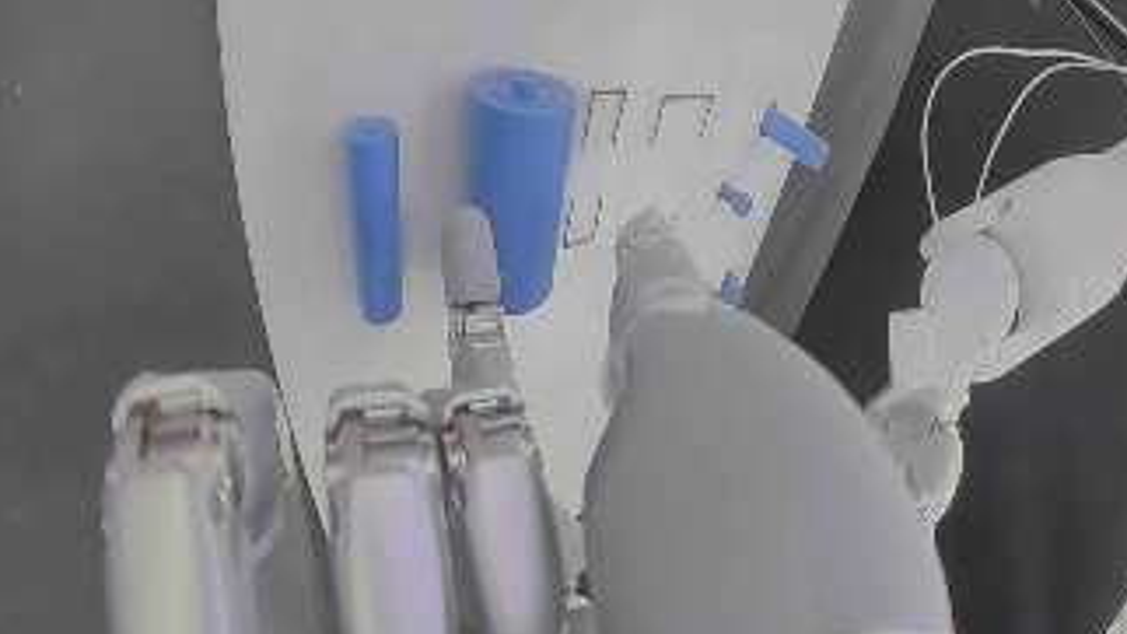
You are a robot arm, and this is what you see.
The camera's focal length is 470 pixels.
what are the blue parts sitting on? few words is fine A pale board with dark outline marks
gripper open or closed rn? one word Open
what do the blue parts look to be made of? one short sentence They look like they're made of plastic.
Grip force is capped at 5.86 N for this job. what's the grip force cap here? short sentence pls The grip force cap is 5.86 N.
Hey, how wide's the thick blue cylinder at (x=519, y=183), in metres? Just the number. 0.028
